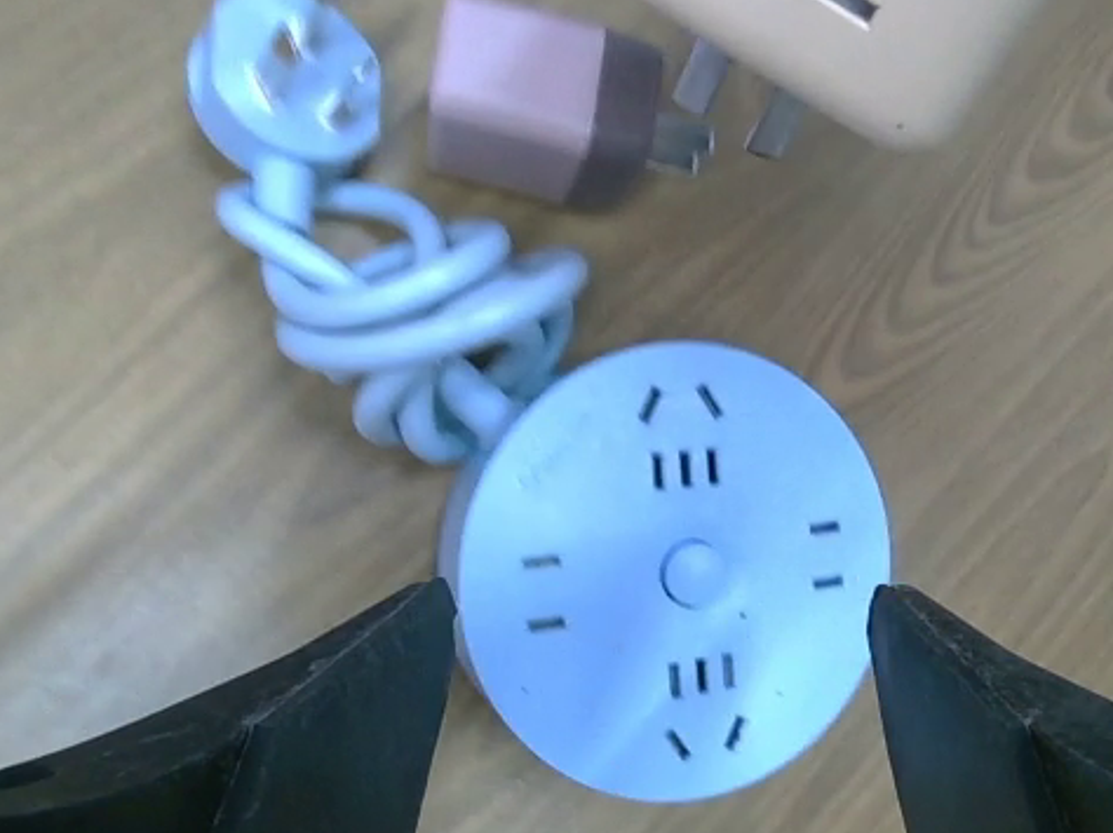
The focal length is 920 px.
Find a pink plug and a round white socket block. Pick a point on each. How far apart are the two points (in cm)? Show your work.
Pink plug: at (545, 113), depth ≈ 18.2 cm
Round white socket block: at (668, 545), depth ≈ 17.7 cm
Offset across the image ≈ 8.9 cm
Depth offset = 18.2 - 17.7 = 0.5 cm
Distance = √(offset across the image² + depth offset²) = √(8.9² + 0.5²) = 8.9 cm
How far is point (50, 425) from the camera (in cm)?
18.7
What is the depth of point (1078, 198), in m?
0.273
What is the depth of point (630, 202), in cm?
22.8
